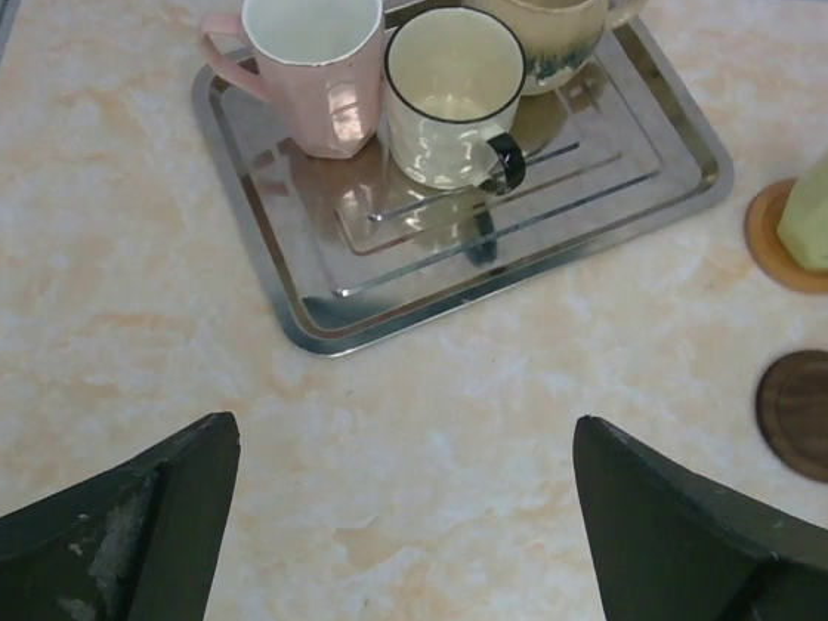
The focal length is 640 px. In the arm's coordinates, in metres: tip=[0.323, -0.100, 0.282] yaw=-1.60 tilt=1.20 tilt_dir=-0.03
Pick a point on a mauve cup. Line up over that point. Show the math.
Mauve cup: pixel (314, 36)
Spot straight below the gripper: (390, 519)
Gap right in the image ≈ -0.052 m
Gap up in the image ≈ 0.284 m
Image right, in the arm's axes = (cos(yaw), sin(yaw)) = (cos(-1.60), sin(-1.60)) = (-0.029, -1.000)
Image up, in the arm's axes = (-sin(yaw), cos(yaw)) = (1.000, -0.029)
Move = gap right × image right + gap up × image up = -0.052 × (-0.029, -1.000) + 0.284 × (1.000, -0.029) = (0.286, 0.044) m
Goal = tip + move = (0.323, -0.100) + (0.286, 0.044) = (0.609, -0.056) m
Length of the move = √(0.286² + 0.044²) = 0.289 m
Lined up before moving (within 0.02 m)? 0.289 ≥ 0.02, so no
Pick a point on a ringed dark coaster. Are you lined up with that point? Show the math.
Ringed dark coaster: pixel (822, 405)
Spot straight below the gripper: (390, 519)
Gap right in the image ≈ 0.285 m
Gap up in the image ≈ 0.073 m
Image right, in the arm's axes = (cos(yaw), sin(yaw)) = (cos(-1.60), sin(-1.60)) = (-0.029, -1.000)
Image up, in the arm's axes = (-sin(yaw), cos(yaw)) = (1.000, -0.029)
Move = gap right × image right + gap up × image up = 0.285 × (-0.029, -1.000) + 0.073 × (1.000, -0.029) = (0.065, -0.287) m
Goal = tip + move = (0.323, -0.100) + (0.065, -0.287) = (0.388, -0.387) m
Length of the move = √(0.065² + (-0.287)²) = 0.294 m
Lined up (within 0.02 m)? 0.294 ≥ 0.02, so no
